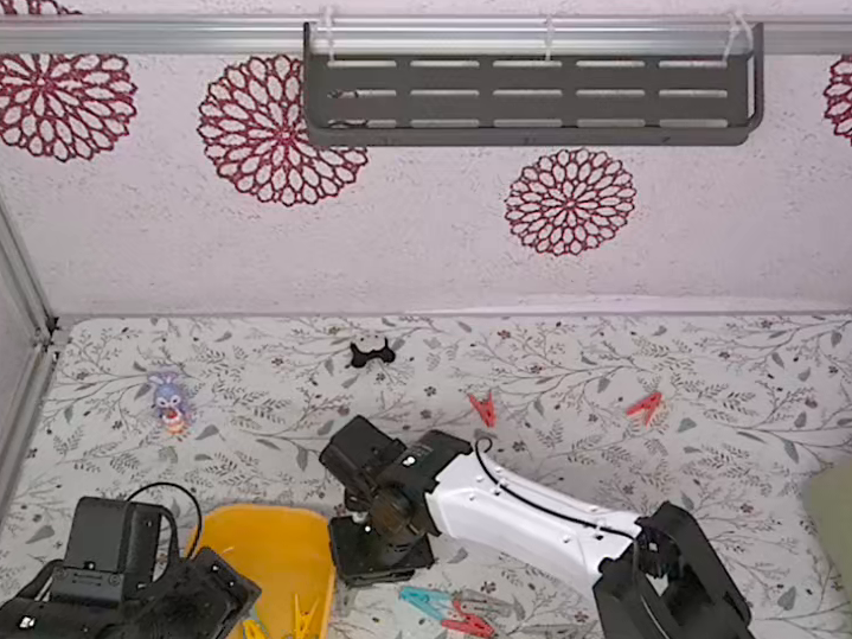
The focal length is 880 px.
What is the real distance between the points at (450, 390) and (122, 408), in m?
0.43
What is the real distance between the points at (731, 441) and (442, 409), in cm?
36.7
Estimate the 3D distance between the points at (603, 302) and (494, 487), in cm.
64.9
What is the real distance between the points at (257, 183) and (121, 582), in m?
0.66
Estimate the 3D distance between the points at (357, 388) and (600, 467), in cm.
33.0
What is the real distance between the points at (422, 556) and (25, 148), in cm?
68.7
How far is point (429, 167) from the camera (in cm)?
110.6
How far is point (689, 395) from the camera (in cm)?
115.8
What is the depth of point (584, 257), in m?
1.23
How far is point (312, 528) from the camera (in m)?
0.96
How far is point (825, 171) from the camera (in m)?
1.12
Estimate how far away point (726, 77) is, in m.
0.95
